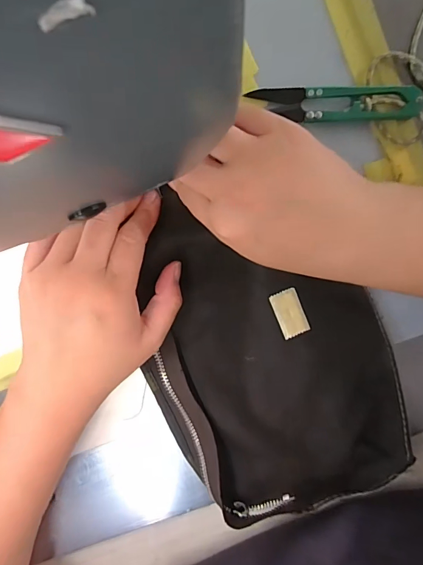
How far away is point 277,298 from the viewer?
259mm

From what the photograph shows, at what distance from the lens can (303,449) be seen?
0.888 feet

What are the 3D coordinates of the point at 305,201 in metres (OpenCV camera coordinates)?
(0.048, -0.041, 0.199)

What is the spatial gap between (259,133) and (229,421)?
0.19 m

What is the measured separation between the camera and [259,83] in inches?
10.02

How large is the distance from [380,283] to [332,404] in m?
0.10

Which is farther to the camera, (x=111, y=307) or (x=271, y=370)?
(x=271, y=370)

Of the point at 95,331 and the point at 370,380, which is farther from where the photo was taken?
the point at 370,380

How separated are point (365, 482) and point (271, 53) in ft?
0.95

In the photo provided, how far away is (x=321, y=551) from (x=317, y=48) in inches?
12.65

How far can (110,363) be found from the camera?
22.5 cm

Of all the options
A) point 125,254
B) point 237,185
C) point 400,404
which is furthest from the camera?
point 400,404

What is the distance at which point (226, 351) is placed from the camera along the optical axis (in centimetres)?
26.4

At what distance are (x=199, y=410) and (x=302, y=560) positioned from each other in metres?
0.11

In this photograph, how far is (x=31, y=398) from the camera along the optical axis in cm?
22.0

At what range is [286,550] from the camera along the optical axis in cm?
24.3

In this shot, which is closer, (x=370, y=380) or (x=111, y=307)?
(x=111, y=307)

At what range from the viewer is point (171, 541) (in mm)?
289

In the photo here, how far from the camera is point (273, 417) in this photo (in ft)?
0.87

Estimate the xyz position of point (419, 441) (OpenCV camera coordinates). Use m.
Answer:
(0.153, 0.118, 0.284)

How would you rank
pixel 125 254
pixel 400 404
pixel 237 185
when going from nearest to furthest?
pixel 237 185 → pixel 125 254 → pixel 400 404

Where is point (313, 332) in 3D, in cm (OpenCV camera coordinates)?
(6.8, 3.4, 25.8)

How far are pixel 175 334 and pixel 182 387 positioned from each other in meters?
0.04
